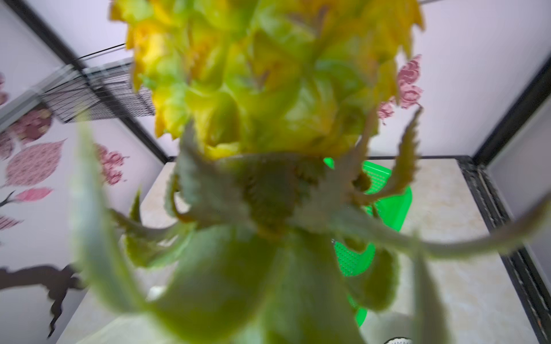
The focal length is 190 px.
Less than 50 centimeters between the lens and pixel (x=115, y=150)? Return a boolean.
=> false
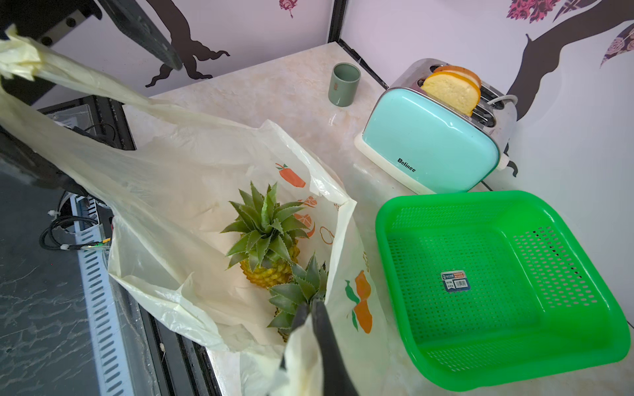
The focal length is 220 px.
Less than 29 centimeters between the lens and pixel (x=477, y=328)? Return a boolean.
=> false
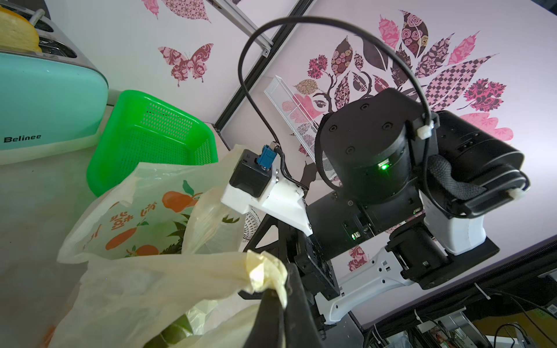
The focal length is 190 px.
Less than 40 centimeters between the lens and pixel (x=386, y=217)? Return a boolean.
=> true
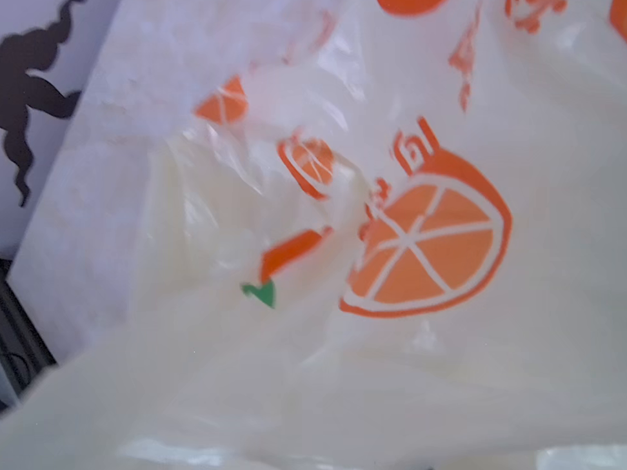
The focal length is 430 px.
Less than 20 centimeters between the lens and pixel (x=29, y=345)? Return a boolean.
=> false
